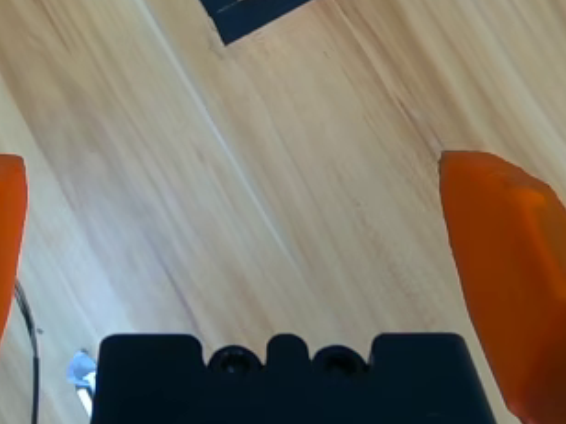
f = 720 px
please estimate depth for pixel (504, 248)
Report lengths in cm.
Around 12.7 centimeters.

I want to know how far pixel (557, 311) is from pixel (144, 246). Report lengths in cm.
roughly 30.3 centimeters

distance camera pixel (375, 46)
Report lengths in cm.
Roughly 40.7 centimeters from the viewpoint.

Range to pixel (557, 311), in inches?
The camera is 4.3 inches from pixel (557, 311).

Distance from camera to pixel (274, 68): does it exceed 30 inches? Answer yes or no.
no

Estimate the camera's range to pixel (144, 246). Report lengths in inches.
It's roughly 15.4 inches from the lens.

